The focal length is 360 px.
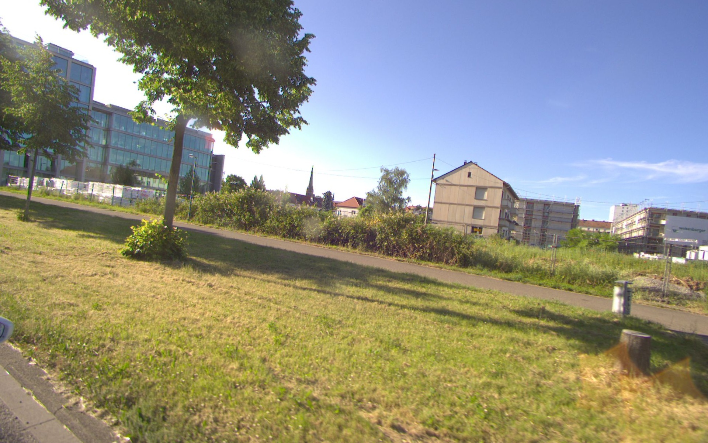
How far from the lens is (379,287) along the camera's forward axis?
9.43 m

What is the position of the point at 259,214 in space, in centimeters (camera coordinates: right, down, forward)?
(-595, -99, 2250)

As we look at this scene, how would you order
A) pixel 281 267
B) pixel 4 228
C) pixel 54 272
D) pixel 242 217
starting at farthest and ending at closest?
1. pixel 242 217
2. pixel 4 228
3. pixel 281 267
4. pixel 54 272

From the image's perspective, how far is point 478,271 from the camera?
49.5ft

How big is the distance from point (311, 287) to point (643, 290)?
1247 centimetres

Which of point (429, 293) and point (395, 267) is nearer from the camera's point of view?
point (429, 293)

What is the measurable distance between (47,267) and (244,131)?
4.76 m

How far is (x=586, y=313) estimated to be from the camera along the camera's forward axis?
830cm

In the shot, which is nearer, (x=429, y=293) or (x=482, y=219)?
(x=429, y=293)

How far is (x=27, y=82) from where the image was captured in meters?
13.9

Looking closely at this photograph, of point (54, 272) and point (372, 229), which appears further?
point (372, 229)

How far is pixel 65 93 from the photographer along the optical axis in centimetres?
1420

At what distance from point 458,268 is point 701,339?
28.3 ft

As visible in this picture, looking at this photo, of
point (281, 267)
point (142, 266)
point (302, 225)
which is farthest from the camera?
point (302, 225)

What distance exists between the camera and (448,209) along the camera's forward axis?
56.2 metres

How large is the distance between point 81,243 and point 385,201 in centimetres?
5531

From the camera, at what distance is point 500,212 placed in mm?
56218

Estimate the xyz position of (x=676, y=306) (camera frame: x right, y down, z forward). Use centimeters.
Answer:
(1083, 243, 1228)

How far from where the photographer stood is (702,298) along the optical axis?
40.8 feet

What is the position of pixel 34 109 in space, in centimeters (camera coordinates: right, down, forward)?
(-1203, -439, 1364)

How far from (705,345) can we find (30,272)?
12143 millimetres

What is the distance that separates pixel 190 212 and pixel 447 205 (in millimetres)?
40406

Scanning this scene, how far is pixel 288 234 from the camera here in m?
21.0
